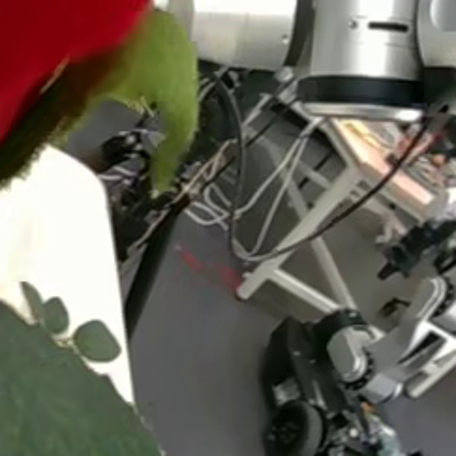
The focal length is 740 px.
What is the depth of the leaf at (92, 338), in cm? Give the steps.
Actual span: about 4.5 cm
Edges: (82, 324), (108, 361)
Span in the image = sqrt((108 - 82)^2 + (361 - 324)^2) = 45 px
Depth = focal length * actual span / span in the image = 740 * 4.5 / 45 = 74.0 cm
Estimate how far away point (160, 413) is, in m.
2.04
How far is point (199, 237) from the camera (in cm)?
310.3
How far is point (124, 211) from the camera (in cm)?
105.1
